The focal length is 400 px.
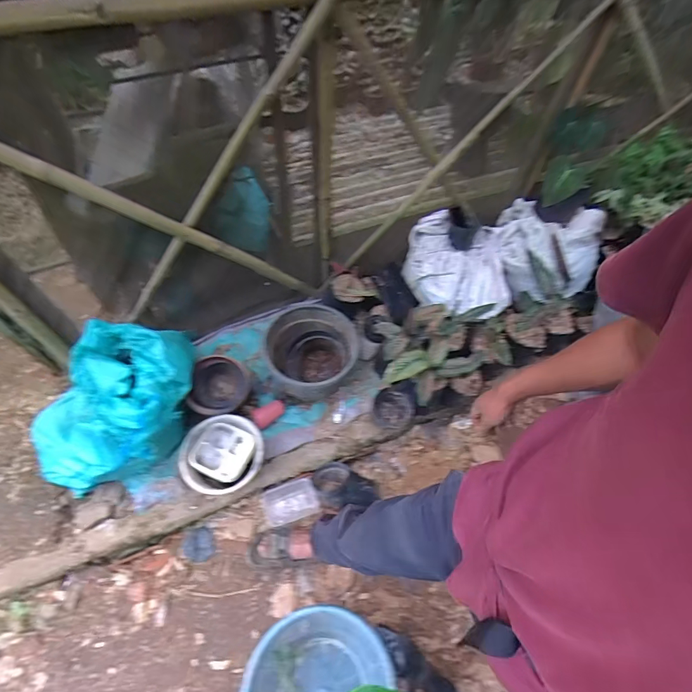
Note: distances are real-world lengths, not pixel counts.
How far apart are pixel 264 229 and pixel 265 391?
60.9 cm

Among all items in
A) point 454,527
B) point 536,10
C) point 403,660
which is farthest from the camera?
point 536,10

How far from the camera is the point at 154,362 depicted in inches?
45.45

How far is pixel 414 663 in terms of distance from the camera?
1.153 metres

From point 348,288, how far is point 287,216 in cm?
37.4

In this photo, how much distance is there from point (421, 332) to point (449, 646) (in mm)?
978

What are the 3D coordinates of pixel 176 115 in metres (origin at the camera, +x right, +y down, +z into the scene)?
(-0.427, -0.581, 1.001)

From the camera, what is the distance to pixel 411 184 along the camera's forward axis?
5.872ft

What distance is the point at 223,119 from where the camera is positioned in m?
1.107

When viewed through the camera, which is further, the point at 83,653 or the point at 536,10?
the point at 536,10

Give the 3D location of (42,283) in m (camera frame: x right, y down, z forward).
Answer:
(-1.451, -0.299, 1.900)

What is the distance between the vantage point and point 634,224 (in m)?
1.766

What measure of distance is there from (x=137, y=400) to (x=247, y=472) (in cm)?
40.1

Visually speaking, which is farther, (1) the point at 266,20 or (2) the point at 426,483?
(2) the point at 426,483

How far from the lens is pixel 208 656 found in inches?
46.30

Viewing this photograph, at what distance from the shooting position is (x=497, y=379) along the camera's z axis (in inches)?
63.91

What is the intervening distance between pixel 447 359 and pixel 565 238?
71.8 centimetres

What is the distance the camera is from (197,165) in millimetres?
1107

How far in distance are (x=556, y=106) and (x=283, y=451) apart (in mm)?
1666

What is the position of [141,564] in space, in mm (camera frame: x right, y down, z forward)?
(-665, 710, 1292)

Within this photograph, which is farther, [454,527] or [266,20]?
[266,20]

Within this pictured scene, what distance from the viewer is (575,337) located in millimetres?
1587

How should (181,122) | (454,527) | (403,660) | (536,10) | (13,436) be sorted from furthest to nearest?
(536,10) > (13,436) > (403,660) > (181,122) > (454,527)
